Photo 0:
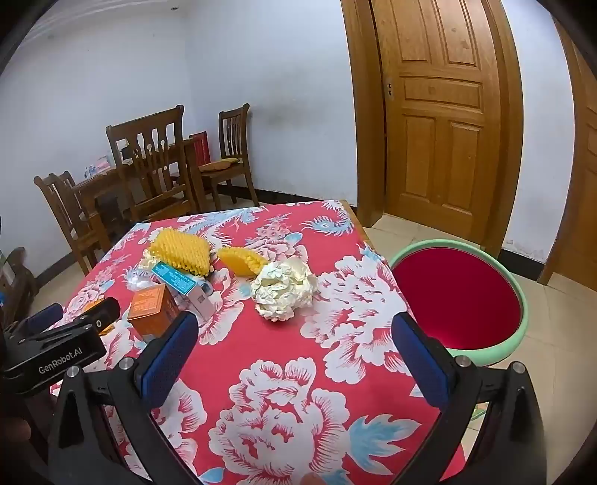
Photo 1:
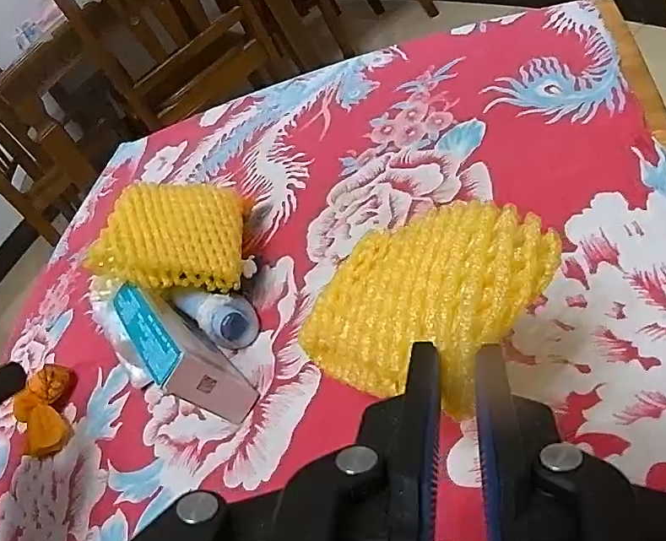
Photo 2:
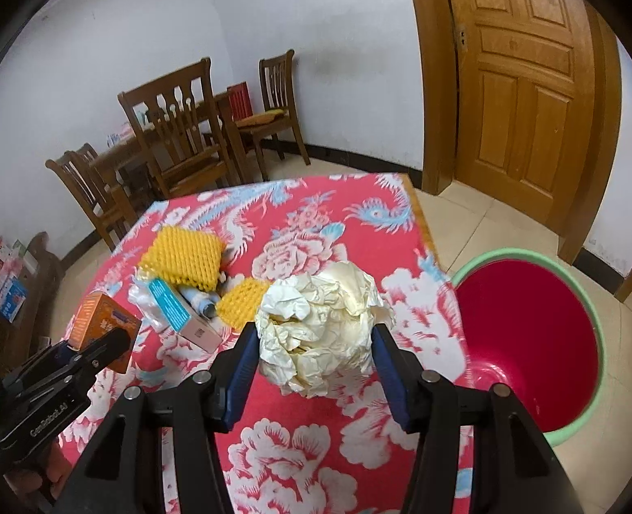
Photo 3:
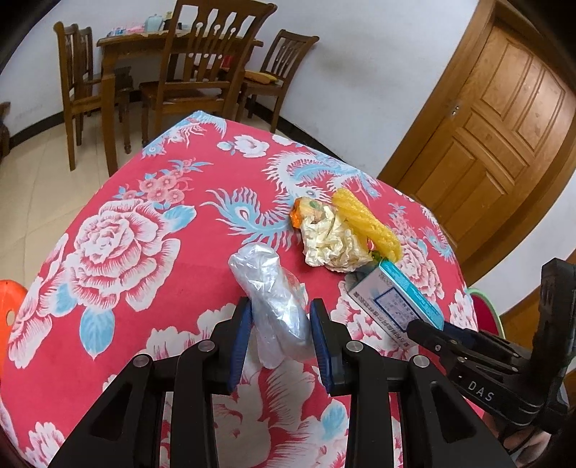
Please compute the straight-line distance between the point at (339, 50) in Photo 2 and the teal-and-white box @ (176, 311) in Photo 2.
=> 1.625 metres
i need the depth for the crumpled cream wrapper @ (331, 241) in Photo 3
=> 0.188 metres
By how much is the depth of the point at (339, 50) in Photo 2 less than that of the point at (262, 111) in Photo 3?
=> 0.644 metres
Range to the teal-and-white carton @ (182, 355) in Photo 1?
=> 0.215 metres
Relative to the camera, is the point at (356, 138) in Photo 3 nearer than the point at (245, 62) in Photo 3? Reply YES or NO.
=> NO
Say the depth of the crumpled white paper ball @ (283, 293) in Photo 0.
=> 0.216 metres
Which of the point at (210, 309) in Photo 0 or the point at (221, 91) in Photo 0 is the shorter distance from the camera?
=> The point at (210, 309) in Photo 0
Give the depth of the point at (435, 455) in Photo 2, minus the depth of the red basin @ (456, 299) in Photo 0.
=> -0.325 metres
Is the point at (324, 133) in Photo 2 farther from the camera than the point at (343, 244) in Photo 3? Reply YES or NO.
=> YES
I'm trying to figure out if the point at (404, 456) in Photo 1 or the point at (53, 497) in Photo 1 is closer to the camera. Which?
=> The point at (404, 456) in Photo 1
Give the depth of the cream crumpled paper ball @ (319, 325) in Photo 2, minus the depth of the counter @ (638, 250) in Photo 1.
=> -0.087 metres
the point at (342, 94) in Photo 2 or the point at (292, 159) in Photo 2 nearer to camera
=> The point at (342, 94) in Photo 2
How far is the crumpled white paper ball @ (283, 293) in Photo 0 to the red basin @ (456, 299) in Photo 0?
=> 0.366 metres
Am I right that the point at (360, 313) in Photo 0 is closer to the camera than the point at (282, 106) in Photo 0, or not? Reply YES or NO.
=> YES
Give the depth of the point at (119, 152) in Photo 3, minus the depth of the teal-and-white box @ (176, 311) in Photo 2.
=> 0.809 metres
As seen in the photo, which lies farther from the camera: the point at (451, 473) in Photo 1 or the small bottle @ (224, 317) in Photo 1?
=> The small bottle @ (224, 317) in Photo 1
